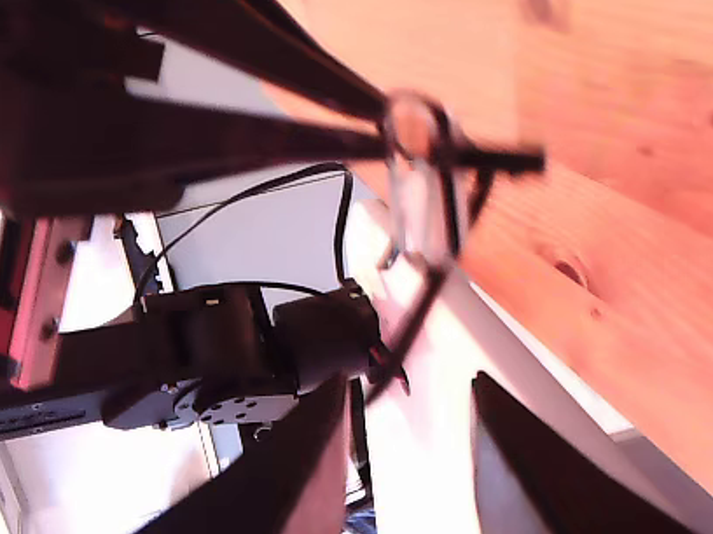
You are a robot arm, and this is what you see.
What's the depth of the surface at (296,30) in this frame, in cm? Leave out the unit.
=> 17.5
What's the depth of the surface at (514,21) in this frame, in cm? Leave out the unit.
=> 28.8
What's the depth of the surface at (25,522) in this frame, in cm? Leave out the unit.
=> 278.5
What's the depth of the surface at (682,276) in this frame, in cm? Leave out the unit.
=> 23.1
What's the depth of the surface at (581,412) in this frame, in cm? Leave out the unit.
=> 33.3
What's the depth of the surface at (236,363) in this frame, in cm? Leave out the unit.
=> 48.1
